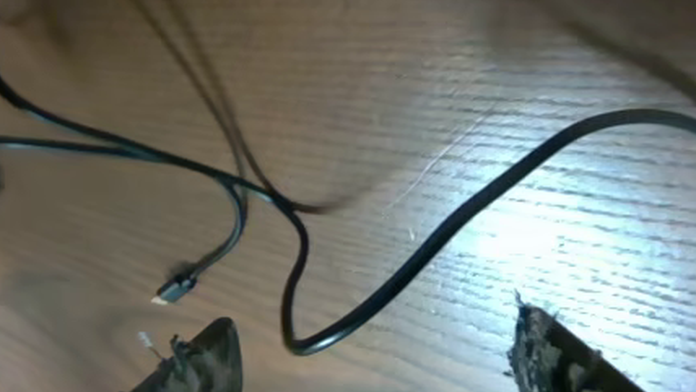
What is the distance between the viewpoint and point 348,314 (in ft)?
0.667

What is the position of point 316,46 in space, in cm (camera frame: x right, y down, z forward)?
(-1.0, -4.7, 16.5)

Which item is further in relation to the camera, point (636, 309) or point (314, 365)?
point (314, 365)

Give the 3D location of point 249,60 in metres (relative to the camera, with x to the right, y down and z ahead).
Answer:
(-0.033, -0.046, 0.180)

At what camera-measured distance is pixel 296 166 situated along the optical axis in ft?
0.617

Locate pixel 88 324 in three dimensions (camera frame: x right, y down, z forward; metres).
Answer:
(-0.151, 0.075, 0.314)

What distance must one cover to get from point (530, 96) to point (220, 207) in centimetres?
13.1

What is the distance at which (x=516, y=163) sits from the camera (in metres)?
0.148

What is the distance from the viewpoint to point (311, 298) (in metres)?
0.212

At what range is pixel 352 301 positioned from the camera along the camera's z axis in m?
0.202

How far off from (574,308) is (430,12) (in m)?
0.097

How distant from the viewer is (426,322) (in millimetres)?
188

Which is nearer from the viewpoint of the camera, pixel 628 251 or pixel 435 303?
pixel 628 251

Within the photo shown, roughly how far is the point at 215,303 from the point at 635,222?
0.178 m

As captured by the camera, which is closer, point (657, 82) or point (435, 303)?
point (657, 82)

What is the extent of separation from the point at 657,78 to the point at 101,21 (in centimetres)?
19.5

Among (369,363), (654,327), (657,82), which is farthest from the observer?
(369,363)

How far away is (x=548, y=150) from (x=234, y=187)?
0.391ft

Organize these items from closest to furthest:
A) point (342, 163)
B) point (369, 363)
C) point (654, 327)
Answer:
point (654, 327) < point (342, 163) < point (369, 363)

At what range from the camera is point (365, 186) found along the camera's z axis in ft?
0.582

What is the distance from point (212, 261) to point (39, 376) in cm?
24.2

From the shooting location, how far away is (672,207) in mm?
132

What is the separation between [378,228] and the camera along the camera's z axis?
7.15 inches
